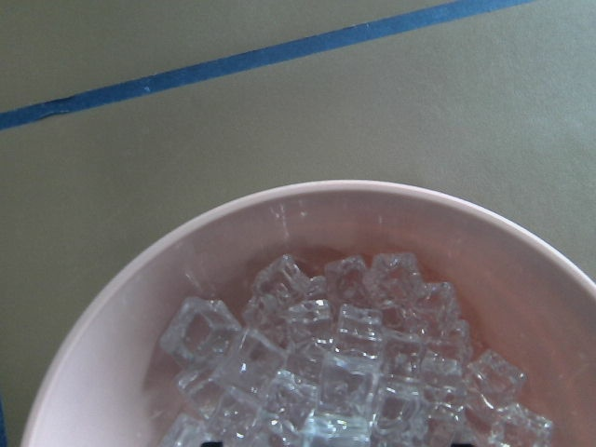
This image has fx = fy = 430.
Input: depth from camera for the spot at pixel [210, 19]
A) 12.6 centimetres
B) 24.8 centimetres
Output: B)
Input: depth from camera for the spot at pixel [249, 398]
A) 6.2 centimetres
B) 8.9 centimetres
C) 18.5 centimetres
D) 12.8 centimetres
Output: C)
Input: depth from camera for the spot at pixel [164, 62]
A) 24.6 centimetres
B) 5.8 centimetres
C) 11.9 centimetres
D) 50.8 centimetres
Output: A)
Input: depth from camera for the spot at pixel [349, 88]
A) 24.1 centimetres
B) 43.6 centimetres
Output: A)
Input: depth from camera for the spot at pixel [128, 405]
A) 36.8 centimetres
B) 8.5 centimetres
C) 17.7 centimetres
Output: C)
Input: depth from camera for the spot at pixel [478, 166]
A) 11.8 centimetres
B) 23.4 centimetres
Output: B)
